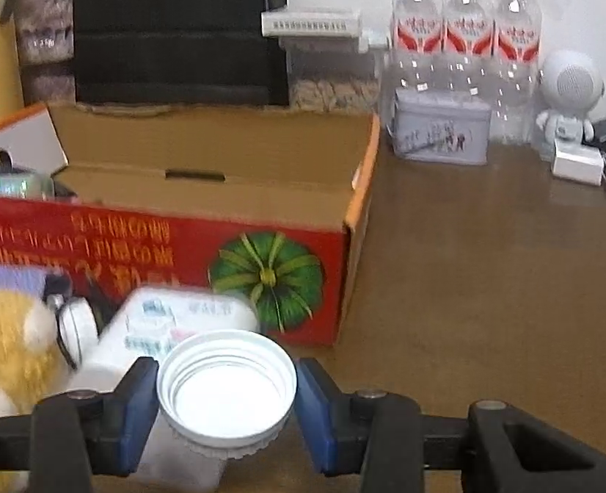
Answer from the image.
Along the viewing direction, how far away is point (x=271, y=247)? Measure in centimeters. Return JSON.
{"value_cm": 26.2}
Along the viewing direction, how far away is point (x=589, y=203)? Measure in centimeters. Return JSON.
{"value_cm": 49.6}
Along the viewing direction, how far away is point (x=431, y=287)? Measure in centimeters. Return JSON.
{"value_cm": 35.0}
Along the viewing direction, how far away is point (x=224, y=400)? Measure in centimeters. Return JSON.
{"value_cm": 13.3}
Along the viewing direction, how far away is point (x=168, y=47)? Measure in centimeters. Return JSON.
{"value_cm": 59.9}
Along the viewing direction, how far away is point (x=126, y=295)? Measure in centimeters. Return JSON.
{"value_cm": 29.6}
Checking: how far is point (x=483, y=140) from my camera right now? Measure in centimeters. Return JSON.
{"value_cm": 57.4}
Kindly provide the distance between point (x=431, y=287) and point (x=224, y=400). Measure in centimeters. Return JSON.
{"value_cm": 24.1}
